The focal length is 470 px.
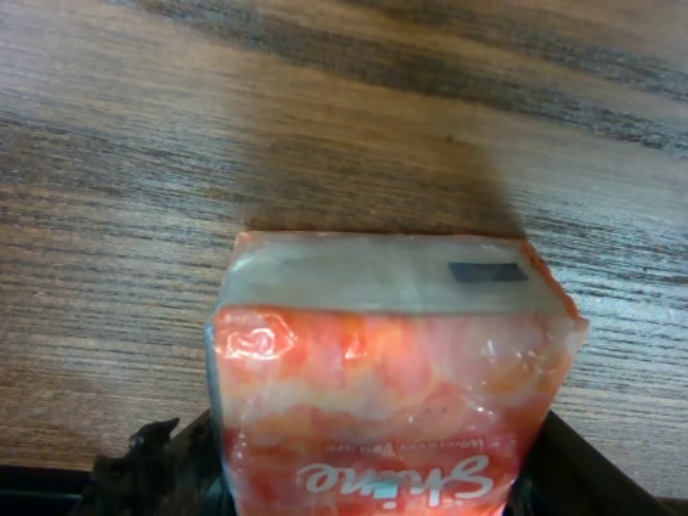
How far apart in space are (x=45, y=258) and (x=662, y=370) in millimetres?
131

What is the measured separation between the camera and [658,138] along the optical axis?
7.3 centimetres

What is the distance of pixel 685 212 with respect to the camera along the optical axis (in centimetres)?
8.0

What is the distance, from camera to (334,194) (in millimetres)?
80

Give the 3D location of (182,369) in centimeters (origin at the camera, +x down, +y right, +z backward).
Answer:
(2.4, -3.5, -10.4)

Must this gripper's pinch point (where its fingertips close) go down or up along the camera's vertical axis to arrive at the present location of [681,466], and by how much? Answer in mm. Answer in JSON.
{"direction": "down", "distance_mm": 24}

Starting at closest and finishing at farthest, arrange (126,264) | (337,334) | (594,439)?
(337,334) < (126,264) < (594,439)

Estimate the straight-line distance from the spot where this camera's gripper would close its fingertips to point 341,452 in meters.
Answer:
0.026

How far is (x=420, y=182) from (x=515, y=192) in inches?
0.66

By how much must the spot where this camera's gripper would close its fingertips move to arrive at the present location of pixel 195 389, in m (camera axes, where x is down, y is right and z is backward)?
(-0.005, -0.040, -0.012)

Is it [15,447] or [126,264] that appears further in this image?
[15,447]

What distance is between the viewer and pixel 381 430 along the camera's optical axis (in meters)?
0.069

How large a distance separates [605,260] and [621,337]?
0.022 meters

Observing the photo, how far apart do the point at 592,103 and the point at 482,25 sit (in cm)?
2.2

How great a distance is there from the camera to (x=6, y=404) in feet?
0.362

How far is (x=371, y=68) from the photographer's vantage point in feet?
0.224

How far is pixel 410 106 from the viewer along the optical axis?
0.071 meters

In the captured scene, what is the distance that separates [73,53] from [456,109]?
2.22 inches

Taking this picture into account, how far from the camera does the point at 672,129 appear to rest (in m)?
0.072

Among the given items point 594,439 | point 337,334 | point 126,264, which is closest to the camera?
point 337,334

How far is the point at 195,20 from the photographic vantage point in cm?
6.7

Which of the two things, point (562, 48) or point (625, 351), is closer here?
point (562, 48)

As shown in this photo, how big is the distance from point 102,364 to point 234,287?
0.054 meters

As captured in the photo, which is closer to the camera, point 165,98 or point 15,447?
point 165,98

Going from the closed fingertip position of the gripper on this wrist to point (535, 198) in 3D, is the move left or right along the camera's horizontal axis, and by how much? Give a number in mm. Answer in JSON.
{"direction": "right", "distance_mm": 27}

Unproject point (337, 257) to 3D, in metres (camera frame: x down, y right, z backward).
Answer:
(0.000, -0.001, -0.076)

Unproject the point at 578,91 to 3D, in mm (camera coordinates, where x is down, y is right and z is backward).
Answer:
(-26, 36, -69)
